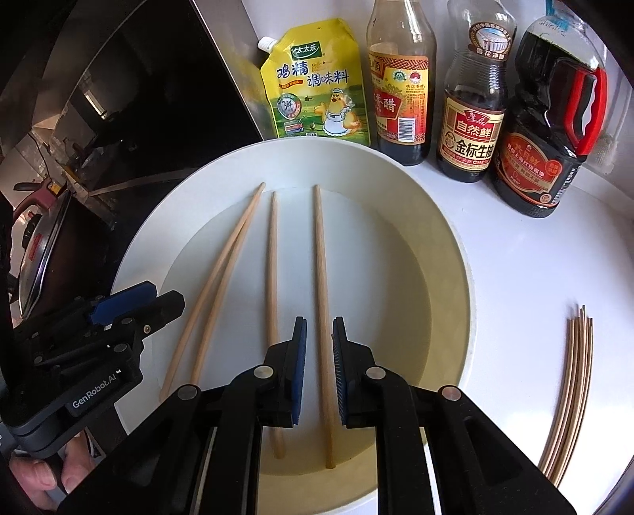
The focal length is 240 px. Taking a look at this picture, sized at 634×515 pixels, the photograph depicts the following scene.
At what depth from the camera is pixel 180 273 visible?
0.230 metres

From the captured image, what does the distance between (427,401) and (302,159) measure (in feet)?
0.677

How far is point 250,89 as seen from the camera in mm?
220

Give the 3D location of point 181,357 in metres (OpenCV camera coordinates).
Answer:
(-0.126, 0.080, 0.188)

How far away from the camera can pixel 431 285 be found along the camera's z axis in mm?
161

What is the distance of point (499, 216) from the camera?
7.99 inches

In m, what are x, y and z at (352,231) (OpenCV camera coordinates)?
(0.029, -0.032, 0.203)

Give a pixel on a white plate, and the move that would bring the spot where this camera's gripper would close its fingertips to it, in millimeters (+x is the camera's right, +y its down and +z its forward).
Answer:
(455, 253), offset (75, -45, -9)

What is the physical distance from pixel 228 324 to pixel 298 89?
10.76 inches

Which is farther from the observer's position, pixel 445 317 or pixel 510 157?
pixel 510 157

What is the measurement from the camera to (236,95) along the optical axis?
0.207 metres

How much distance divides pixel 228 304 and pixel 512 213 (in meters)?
0.305

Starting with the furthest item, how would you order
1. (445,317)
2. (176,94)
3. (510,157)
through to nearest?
(176,94) > (510,157) > (445,317)

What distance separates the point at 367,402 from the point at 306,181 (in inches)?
8.12

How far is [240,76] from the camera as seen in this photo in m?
0.198

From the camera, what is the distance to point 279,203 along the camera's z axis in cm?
23.5

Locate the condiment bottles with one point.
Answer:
(400, 91)

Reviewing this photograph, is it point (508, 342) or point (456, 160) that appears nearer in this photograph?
point (508, 342)

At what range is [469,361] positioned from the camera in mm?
93
